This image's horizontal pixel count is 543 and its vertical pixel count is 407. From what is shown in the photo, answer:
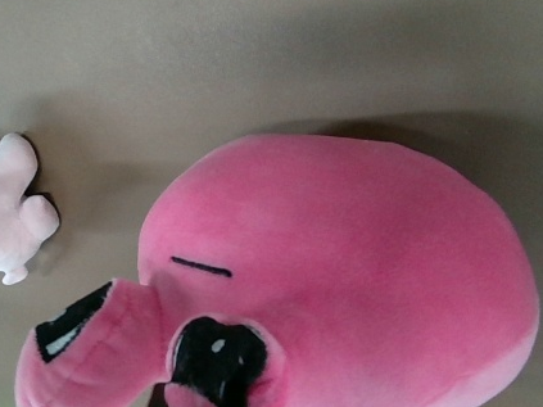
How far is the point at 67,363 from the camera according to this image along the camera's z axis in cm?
15.5

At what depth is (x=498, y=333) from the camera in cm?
19.2

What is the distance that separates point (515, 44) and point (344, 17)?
8.3 centimetres

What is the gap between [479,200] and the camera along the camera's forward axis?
0.710 feet

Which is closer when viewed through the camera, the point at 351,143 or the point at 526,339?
the point at 526,339

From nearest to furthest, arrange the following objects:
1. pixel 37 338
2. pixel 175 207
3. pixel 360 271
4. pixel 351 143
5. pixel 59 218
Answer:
pixel 37 338 → pixel 360 271 → pixel 175 207 → pixel 351 143 → pixel 59 218

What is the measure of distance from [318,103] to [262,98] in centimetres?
3.7

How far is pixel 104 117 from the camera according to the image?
0.37 meters

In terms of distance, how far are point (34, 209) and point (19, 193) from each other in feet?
0.06

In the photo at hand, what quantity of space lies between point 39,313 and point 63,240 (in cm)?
12.5

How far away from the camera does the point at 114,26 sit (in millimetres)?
339

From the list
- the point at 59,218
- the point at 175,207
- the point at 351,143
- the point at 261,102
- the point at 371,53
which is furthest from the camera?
the point at 59,218

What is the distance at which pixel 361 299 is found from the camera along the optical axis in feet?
0.58

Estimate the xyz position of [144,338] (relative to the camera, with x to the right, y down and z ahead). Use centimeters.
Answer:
(-4.6, 4.9, 17.6)

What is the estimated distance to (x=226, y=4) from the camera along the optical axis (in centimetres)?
29.6

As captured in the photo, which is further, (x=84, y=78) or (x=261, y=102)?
(x=84, y=78)

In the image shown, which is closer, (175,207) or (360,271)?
(360,271)

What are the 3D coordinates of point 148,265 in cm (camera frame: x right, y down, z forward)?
(-5.2, 2.6, 20.6)

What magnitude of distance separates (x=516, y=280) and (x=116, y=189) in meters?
0.30

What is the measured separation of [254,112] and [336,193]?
12.6 centimetres

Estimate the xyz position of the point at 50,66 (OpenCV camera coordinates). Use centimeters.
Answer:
(-17.3, -10.8, 38.1)

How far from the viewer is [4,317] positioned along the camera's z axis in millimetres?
562

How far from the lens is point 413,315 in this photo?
0.588 ft
